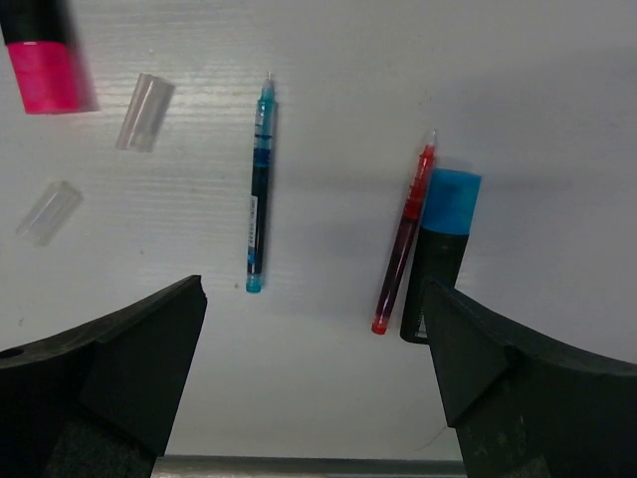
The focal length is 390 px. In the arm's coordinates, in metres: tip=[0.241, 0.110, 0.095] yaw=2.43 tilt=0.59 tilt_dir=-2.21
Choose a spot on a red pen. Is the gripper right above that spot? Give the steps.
Red pen: at (412, 211)
Where the gripper would land: (325, 229)
Offset right in the picture ≈ 0.048 m
Offset up in the picture ≈ 0.013 m
Picture right, in the arm's axes = (cos(yaw), sin(yaw)) = (cos(2.43), sin(2.43)) = (-0.757, 0.653)
Picture up, in the arm's axes = (-sin(yaw), cos(yaw)) = (-0.653, -0.757)
Move = offset right × picture right + offset up × picture up = 0.048 × (-0.757, 0.653) + 0.013 × (-0.653, -0.757) = (-0.045, 0.022) m
New position = tip + move = (0.241, 0.110) + (-0.045, 0.022) = (0.196, 0.132) m
Length of the move = √((-0.045)² + 0.022²) = 0.050 m
Lined up (within 0.02 m)? 0.050 ≥ 0.02, so no
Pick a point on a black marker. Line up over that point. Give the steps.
Black marker: at (445, 223)
Where the gripper would land: (325, 229)
Offset right in the picture ≈ 0.066 m
Offset up in the picture ≈ 0.008 m
Picture right, in the arm's axes = (cos(yaw), sin(yaw)) = (cos(2.43), sin(2.43)) = (-0.757, 0.653)
Picture up, in the arm's axes = (-sin(yaw), cos(yaw)) = (-0.653, -0.757)
Move = offset right × picture right + offset up × picture up = 0.066 × (-0.757, 0.653) + 0.008 × (-0.653, -0.757) = (-0.055, 0.037) m
New position = tip + move = (0.241, 0.110) + (-0.055, 0.037) = (0.186, 0.147) m
Length of the move = √((-0.055)² + 0.037²) = 0.066 m
Lined up before the move (within 0.02 m)? 0.066 ≥ 0.02, so no
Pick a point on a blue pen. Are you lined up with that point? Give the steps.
Blue pen: at (266, 105)
Where the gripper would land: (325, 229)
Offset right in the picture ≈ -0.030 m
Offset up in the picture ≈ 0.069 m
Picture right, in the arm's axes = (cos(yaw), sin(yaw)) = (cos(2.43), sin(2.43)) = (-0.757, 0.653)
Picture up, in the arm's axes = (-sin(yaw), cos(yaw)) = (-0.653, -0.757)
Move = offset right × picture right + offset up × picture up = -0.030 × (-0.757, 0.653) + 0.069 × (-0.653, -0.757) = (-0.022, -0.072) m
New position = tip + move = (0.241, 0.110) + (-0.022, -0.072) = (0.219, 0.038) m
Length of the move = √((-0.022)² + (-0.072)²) = 0.075 m
Lined up (within 0.02 m)? 0.075 ≥ 0.02, so no
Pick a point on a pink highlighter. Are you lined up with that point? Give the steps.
Pink highlighter: at (36, 35)
Where the gripper would land: (325, 229)
Offset right in the picture ≈ -0.138 m
Offset up in the picture ≈ 0.100 m
Picture right, in the arm's axes = (cos(yaw), sin(yaw)) = (cos(2.43), sin(2.43)) = (-0.757, 0.653)
Picture up, in the arm's axes = (-sin(yaw), cos(yaw)) = (-0.653, -0.757)
Move = offset right × picture right + offset up × picture up = -0.138 × (-0.757, 0.653) + 0.100 × (-0.653, -0.757) = (0.039, -0.166) m
New position = tip + move = (0.241, 0.110) + (0.039, -0.166) = (0.280, -0.056) m
Length of the move = √(0.039² + (-0.166)²) = 0.171 m
Lined up (within 0.02 m)? 0.171 ≥ 0.02, so no
